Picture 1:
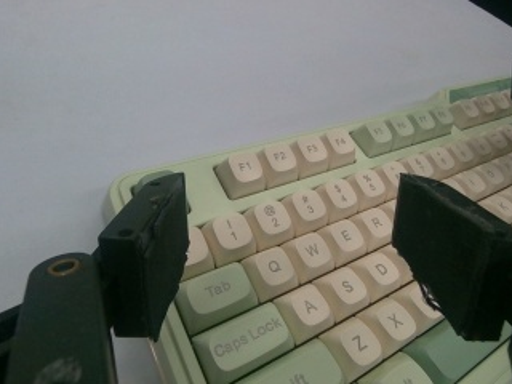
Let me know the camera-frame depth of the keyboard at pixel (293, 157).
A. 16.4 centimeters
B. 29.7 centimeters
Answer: A
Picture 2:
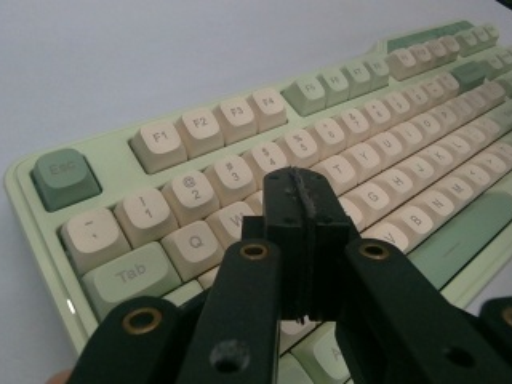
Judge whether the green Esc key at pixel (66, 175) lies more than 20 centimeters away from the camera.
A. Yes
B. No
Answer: B
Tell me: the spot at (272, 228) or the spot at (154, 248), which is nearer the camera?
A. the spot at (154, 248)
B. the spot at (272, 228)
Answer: B
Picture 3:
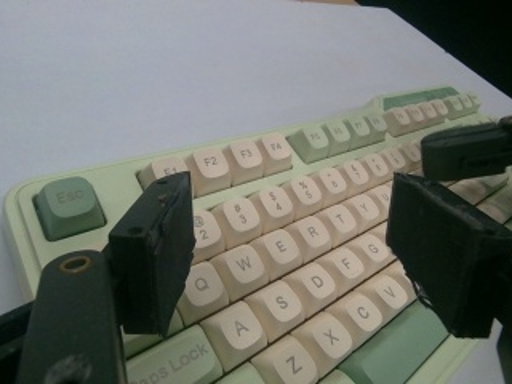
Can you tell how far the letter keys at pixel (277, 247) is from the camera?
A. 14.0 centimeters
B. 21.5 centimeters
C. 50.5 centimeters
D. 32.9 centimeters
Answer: A
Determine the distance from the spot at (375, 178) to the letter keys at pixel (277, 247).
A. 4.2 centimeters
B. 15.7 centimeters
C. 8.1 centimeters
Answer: C
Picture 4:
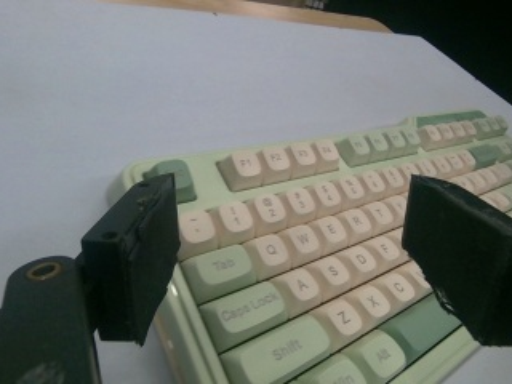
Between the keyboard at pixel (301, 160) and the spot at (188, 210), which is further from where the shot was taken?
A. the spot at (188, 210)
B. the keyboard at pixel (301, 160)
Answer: B
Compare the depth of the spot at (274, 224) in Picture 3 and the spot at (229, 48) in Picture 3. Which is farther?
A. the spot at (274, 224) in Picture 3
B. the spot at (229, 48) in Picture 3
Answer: B
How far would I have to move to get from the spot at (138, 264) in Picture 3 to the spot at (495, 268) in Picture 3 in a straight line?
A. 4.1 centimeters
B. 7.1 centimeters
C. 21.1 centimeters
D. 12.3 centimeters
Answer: B
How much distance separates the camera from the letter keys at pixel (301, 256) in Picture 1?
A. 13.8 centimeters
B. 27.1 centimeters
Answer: A
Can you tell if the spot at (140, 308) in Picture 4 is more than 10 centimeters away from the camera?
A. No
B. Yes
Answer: A
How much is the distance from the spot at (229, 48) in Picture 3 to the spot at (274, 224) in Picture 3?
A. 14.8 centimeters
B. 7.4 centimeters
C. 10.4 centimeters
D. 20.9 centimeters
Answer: D
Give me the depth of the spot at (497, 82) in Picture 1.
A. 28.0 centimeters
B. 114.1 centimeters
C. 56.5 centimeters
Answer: A
